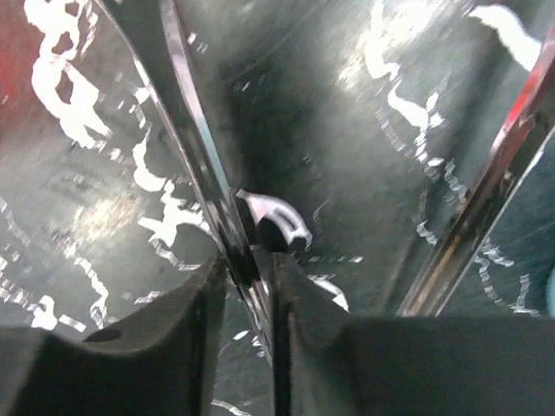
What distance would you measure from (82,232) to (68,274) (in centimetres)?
2.4

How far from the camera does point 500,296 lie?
0.530ft

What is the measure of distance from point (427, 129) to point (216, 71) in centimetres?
6.5

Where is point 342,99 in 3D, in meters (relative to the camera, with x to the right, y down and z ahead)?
(0.019, -0.031, 0.118)

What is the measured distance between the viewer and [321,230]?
145 mm

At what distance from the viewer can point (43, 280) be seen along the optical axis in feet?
0.525

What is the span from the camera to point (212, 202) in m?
0.136

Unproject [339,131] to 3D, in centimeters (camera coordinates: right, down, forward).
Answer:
(1.9, -2.3, 12.4)

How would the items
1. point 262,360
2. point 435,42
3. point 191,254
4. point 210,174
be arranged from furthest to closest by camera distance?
point 262,360, point 191,254, point 210,174, point 435,42

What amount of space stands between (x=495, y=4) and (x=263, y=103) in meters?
0.065

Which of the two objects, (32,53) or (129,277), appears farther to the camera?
(129,277)

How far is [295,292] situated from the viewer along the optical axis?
0.099 metres

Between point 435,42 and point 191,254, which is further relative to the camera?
point 191,254

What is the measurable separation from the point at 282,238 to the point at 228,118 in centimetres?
4.8

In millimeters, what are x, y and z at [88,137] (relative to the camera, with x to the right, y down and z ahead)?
(-60, -22, 126)

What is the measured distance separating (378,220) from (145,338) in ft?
0.312

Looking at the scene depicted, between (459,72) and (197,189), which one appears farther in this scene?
(197,189)

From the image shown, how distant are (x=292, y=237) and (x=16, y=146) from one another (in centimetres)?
9.6

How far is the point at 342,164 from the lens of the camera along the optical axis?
0.130 m

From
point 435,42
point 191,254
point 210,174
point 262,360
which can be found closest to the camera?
point 435,42

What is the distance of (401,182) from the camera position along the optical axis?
134mm

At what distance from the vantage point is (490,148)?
12.7 centimetres

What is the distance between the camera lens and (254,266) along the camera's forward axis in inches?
6.02
